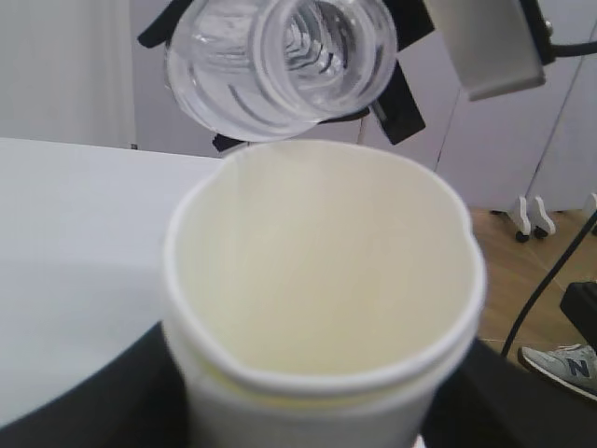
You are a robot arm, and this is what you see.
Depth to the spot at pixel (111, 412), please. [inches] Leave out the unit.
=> 2.7
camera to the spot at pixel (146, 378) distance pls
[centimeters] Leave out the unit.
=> 8.0
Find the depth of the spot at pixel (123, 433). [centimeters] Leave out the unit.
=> 6.4
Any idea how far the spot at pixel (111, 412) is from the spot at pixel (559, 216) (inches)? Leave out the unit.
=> 105.7
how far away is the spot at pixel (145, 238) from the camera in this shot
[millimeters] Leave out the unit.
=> 360
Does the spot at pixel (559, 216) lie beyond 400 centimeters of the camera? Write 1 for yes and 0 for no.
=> 0
